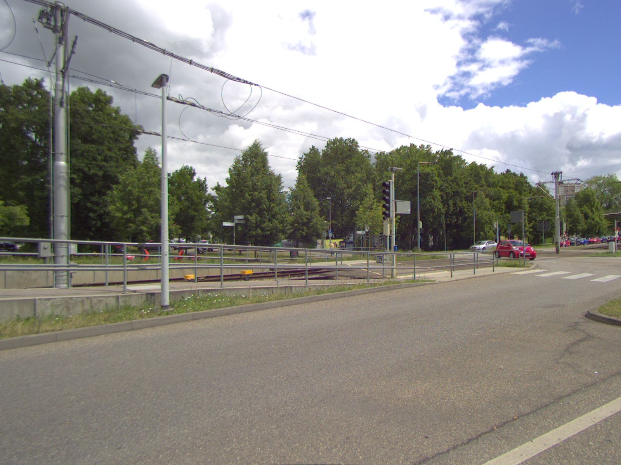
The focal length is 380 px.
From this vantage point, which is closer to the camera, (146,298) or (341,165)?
(146,298)

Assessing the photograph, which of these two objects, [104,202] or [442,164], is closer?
[104,202]

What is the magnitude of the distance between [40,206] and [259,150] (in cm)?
1556

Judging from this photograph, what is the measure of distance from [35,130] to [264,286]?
27301 millimetres

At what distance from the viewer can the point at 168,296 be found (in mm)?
7567

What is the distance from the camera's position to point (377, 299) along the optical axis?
28.5ft

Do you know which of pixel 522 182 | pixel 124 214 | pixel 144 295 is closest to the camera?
pixel 144 295

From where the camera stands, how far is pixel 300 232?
4032cm

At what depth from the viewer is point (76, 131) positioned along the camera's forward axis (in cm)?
2720

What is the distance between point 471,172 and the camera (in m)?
68.4

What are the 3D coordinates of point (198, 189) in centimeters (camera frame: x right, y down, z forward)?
(-984, -362, 3388)

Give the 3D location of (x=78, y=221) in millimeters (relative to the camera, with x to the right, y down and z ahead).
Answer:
(-16545, -718, 27600)

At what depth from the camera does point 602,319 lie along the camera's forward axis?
22.2ft

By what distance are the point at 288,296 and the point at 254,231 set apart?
21.8 metres

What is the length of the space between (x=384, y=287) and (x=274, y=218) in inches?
803

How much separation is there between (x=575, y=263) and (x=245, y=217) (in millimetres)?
22073

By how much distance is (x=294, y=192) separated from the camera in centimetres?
4000

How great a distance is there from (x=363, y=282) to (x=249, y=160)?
2273 centimetres

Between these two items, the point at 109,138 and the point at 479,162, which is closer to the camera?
the point at 109,138

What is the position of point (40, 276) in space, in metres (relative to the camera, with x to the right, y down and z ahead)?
(-9.82, 1.52, 14.07)

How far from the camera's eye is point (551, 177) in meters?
38.2

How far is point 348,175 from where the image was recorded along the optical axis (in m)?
72.9

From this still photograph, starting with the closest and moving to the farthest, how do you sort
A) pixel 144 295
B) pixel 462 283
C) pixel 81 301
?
pixel 81 301 → pixel 144 295 → pixel 462 283
